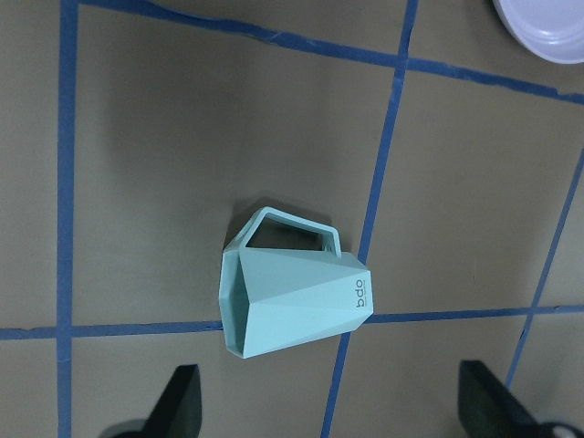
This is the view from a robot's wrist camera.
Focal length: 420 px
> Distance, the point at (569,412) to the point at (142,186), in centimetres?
64.6cm
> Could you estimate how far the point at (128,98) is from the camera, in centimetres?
28.7cm
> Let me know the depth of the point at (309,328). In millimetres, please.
309mm
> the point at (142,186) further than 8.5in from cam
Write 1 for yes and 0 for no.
1
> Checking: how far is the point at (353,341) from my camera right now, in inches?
16.5in
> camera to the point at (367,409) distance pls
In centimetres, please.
45.6cm
